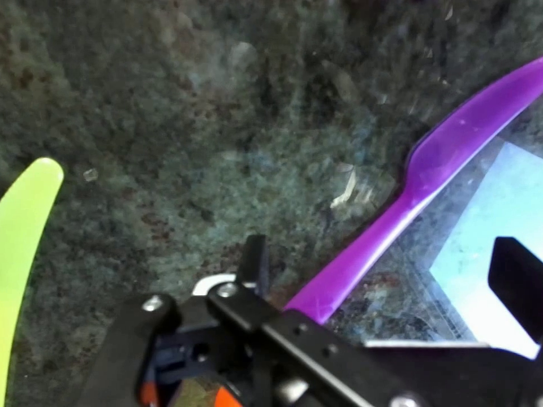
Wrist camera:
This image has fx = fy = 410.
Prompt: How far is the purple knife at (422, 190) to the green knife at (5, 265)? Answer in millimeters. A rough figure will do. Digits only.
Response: 185

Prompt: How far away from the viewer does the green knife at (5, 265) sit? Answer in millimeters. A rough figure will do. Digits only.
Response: 188

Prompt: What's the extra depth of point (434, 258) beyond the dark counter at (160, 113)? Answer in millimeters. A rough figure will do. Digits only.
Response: 36

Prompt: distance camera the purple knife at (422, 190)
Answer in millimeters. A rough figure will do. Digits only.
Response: 183

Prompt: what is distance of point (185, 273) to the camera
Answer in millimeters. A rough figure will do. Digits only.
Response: 198

